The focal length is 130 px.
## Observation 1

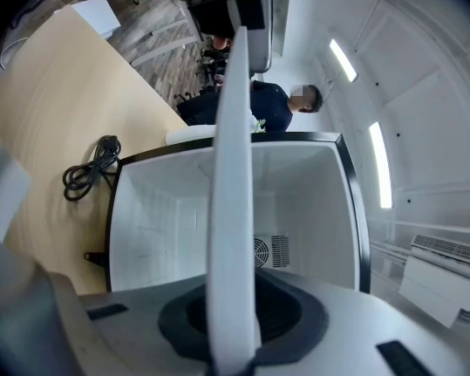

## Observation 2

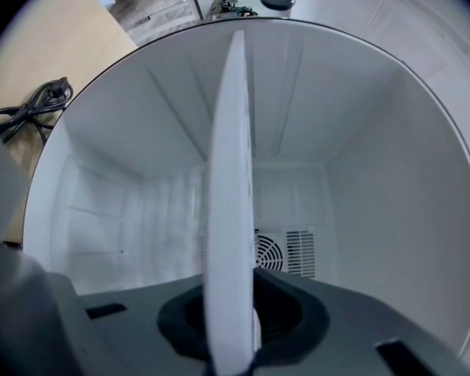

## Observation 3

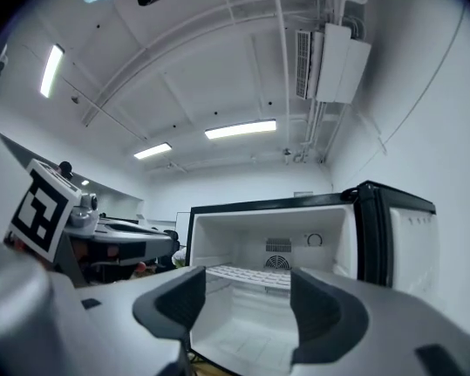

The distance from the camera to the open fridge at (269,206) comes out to 26 centimeters.
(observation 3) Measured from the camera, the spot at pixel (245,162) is 352 centimeters away.
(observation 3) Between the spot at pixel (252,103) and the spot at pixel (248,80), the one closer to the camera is the spot at pixel (248,80).
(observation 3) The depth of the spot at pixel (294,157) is 302 centimeters.
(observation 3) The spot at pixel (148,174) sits 448 centimeters from the camera.
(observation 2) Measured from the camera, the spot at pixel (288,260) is 19 centimeters away.
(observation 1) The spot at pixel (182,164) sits 24 centimeters from the camera.
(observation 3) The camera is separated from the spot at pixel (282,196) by 296 centimeters.
